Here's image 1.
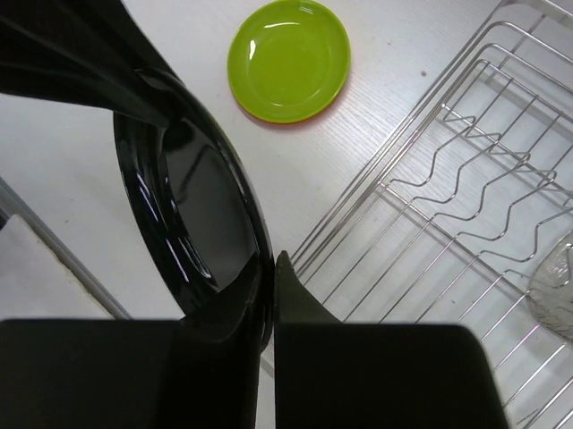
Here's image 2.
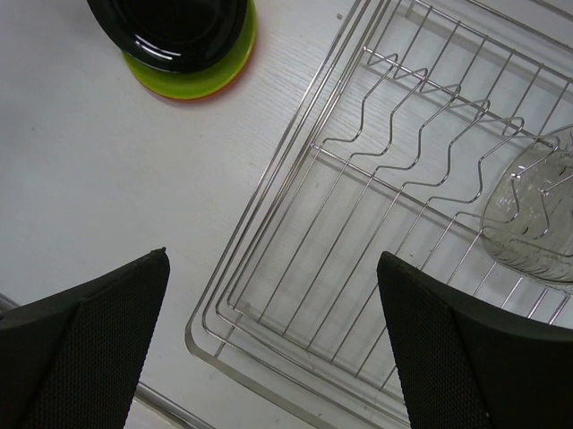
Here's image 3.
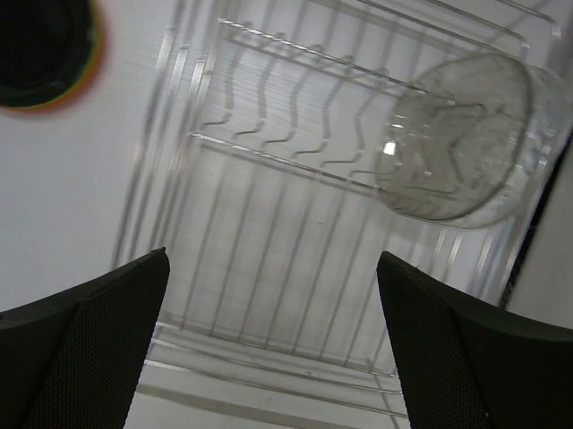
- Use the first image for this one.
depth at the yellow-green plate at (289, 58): 431 mm.
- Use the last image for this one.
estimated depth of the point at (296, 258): 384 mm.
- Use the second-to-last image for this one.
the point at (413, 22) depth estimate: 360 mm.
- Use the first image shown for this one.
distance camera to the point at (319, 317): 80 mm.
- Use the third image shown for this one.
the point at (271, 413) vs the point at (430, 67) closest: The point at (271, 413).
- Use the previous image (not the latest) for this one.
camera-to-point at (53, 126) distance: 409 mm.
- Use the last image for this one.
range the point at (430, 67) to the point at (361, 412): 358 mm.
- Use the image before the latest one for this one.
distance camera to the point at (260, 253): 398 mm.
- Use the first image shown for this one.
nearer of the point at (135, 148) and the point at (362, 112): The point at (135, 148).
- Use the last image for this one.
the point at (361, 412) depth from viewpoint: 329 mm.
